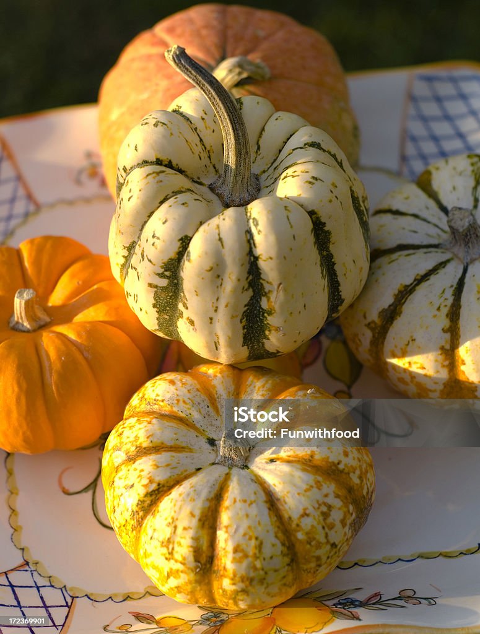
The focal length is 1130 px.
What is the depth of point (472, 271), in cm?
41.6
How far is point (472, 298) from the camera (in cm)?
40.8
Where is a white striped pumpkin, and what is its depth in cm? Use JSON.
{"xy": [238, 234], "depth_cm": 37.5}
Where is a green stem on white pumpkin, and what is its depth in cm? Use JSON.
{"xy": [231, 129], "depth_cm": 39.6}
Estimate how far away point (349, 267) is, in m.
0.40
